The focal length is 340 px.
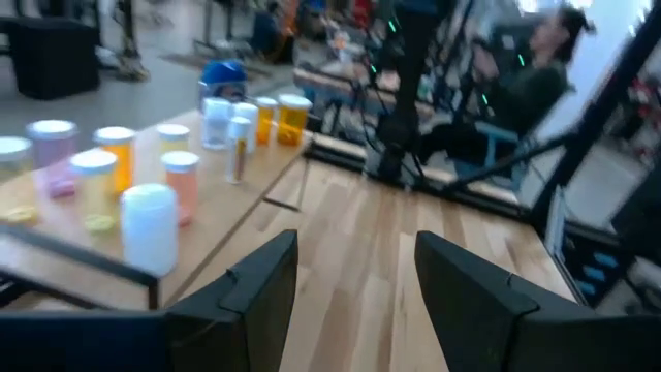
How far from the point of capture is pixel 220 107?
0.416 m

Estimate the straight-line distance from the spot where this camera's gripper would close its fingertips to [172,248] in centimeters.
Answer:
17.6

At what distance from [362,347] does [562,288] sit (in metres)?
0.426

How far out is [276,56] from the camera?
4.737 meters

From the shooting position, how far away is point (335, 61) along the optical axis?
2.432m

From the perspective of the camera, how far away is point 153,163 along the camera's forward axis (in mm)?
365

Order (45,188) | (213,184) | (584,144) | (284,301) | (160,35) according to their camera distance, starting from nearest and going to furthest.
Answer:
1. (284,301)
2. (45,188)
3. (213,184)
4. (584,144)
5. (160,35)

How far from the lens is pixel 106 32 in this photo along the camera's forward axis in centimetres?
376.4

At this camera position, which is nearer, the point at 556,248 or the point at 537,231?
the point at 556,248

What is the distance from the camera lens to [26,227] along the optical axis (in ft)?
0.802

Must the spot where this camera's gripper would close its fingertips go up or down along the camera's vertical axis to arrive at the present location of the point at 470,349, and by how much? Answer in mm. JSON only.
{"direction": "down", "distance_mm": 17}

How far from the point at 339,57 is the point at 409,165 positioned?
1885 mm

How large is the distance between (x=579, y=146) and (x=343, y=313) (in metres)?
0.605

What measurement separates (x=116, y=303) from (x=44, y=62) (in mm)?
3442

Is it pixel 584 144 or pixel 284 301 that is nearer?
pixel 284 301

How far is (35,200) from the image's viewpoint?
0.884 feet

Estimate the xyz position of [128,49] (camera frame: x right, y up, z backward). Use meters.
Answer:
(-2.459, 1.685, -3.990)

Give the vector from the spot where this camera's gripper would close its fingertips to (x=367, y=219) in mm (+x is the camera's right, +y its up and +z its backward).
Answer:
(57, -40, -540)

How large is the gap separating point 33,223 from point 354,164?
0.661 m

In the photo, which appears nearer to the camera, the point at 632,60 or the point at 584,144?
the point at 632,60

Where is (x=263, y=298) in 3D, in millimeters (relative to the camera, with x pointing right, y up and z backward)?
(-14, -22, -67)

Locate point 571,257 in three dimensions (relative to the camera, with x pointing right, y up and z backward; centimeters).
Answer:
(56.1, -16.1, -77.7)

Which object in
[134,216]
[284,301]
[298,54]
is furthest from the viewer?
[298,54]

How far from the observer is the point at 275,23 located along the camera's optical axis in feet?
15.070

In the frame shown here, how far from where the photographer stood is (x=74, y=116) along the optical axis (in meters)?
2.607

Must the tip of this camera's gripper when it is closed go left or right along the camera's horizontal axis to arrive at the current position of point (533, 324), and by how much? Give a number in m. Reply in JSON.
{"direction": "right", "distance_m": 0.023}

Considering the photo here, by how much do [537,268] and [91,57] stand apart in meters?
3.842
